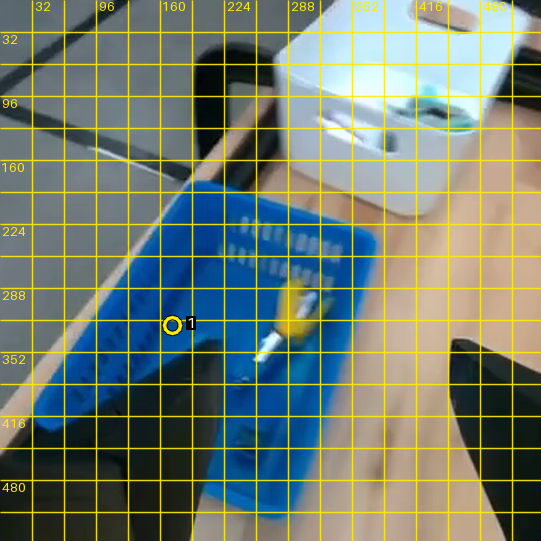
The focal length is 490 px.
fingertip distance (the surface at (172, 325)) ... 18.8 centimeters
